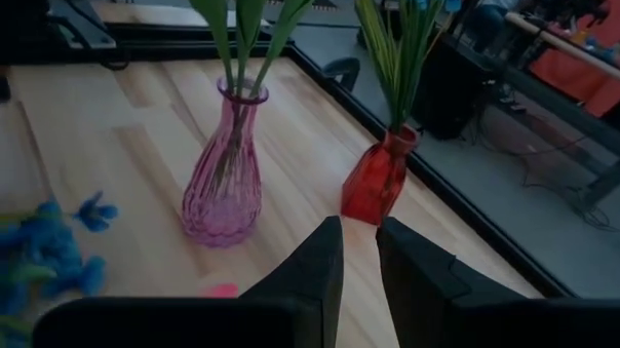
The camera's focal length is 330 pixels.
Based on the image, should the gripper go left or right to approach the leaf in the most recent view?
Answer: Left.
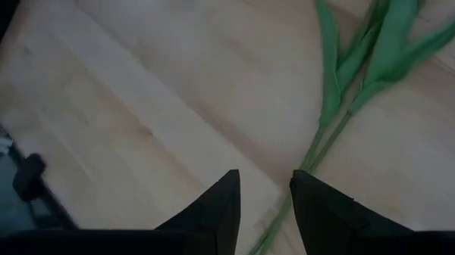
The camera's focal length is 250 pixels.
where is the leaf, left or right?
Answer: Right.
